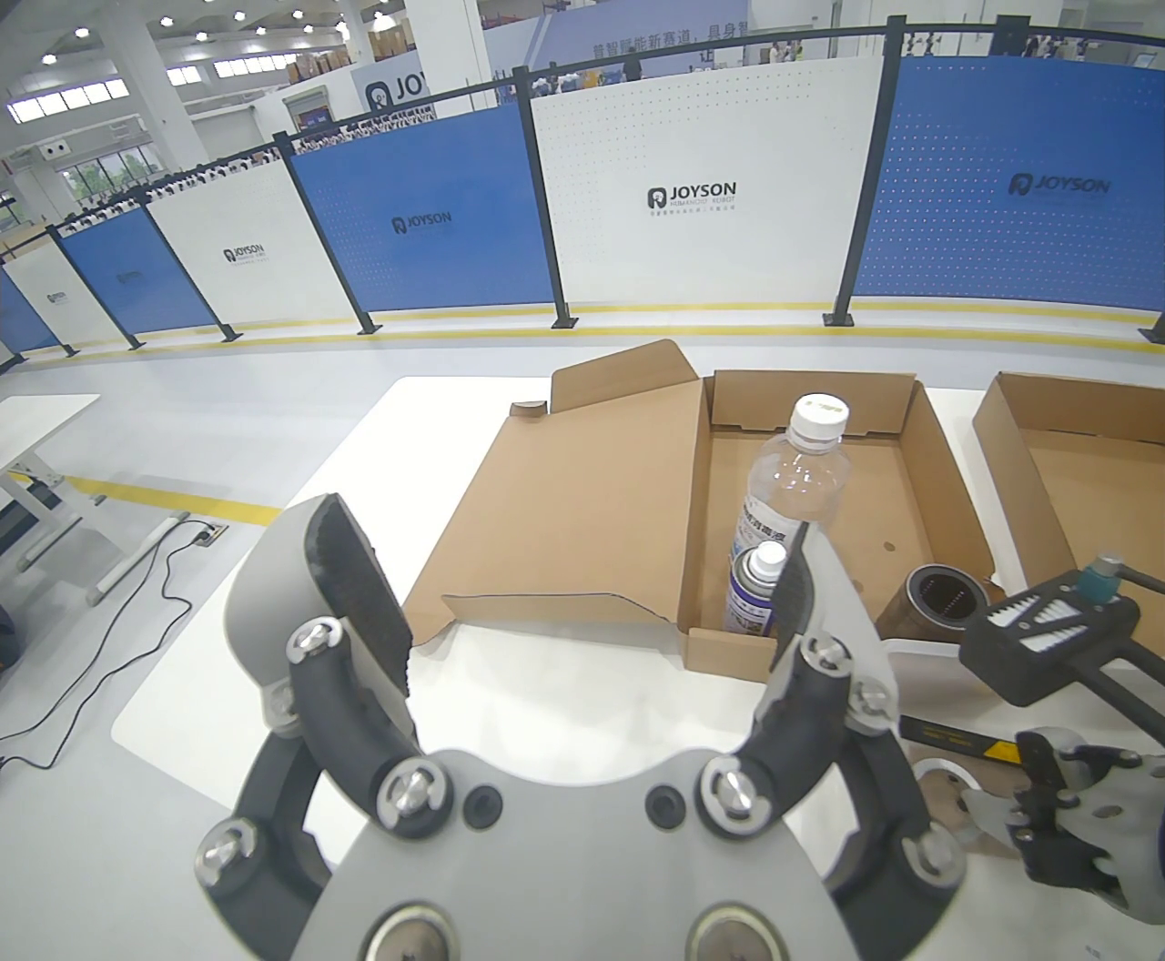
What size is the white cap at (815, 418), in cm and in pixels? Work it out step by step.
Real span ≈ 3.0 cm
Edges: (794, 411), (845, 428)
Span in pixels = √((845 − 794)² + (428 − 411)²) = 54 px
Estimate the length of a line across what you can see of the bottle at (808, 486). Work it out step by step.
Real span ≈ 5.6 cm
Edges: (753, 466), (839, 498)
Span in pixels = √((839 − 753)² + (498 − 466)²) = 92 px
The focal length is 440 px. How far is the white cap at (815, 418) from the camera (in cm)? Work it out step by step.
Depth = focal length × real span ÷ span in pixels = 440 × 3.0 ÷ 54 = 24.4 cm
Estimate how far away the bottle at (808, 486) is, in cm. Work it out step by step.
Depth = focal length × real span ÷ span in pixels = 440 × 5.6 ÷ 92 = 26.8 cm
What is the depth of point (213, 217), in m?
2.719
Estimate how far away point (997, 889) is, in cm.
22.1
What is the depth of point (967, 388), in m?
1.611
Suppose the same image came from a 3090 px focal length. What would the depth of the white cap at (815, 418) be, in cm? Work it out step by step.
Depth = focal length × real span ÷ span in pixels = 3090 × 3.0 ÷ 54 = 171.7 cm
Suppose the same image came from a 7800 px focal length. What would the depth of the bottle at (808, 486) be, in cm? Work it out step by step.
Depth = focal length × real span ÷ span in pixels = 7800 × 5.6 ÷ 92 = 474.8 cm
